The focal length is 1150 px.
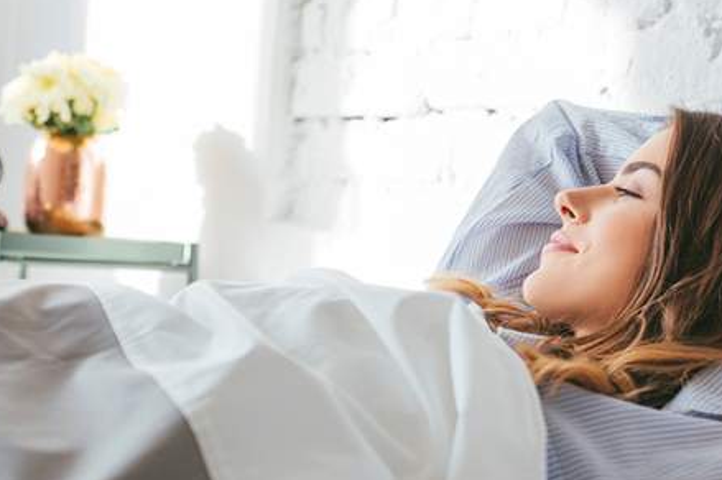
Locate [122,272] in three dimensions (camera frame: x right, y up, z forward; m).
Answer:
(-0.56, -0.08, 2.74)

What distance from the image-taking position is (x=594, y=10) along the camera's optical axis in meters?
1.77

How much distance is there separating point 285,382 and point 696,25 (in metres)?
1.01

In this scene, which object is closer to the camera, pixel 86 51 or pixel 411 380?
pixel 411 380

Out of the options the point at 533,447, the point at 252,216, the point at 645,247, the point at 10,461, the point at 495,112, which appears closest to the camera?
the point at 10,461

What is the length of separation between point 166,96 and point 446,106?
842mm

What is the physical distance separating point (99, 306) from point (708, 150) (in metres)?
0.68

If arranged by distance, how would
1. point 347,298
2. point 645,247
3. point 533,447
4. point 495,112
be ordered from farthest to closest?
point 495,112
point 645,247
point 347,298
point 533,447

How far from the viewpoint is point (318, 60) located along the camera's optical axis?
2.31 metres

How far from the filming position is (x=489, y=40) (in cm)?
195

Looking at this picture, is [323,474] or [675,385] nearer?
[323,474]

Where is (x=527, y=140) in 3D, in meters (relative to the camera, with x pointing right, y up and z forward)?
(0.23, 0.14, 1.61)

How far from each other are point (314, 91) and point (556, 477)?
147 centimetres

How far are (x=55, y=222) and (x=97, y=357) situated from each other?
1.44m

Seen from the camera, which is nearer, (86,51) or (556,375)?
(556,375)

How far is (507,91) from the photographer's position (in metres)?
1.91

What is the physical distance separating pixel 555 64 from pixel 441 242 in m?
0.36

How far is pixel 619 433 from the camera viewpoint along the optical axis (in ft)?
3.35

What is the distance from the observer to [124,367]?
3.06ft

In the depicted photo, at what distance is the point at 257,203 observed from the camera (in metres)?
2.39

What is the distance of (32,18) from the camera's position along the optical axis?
2.74m

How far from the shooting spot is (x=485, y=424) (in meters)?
0.87

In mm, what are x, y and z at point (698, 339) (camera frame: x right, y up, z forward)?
(359, -106, 1207)
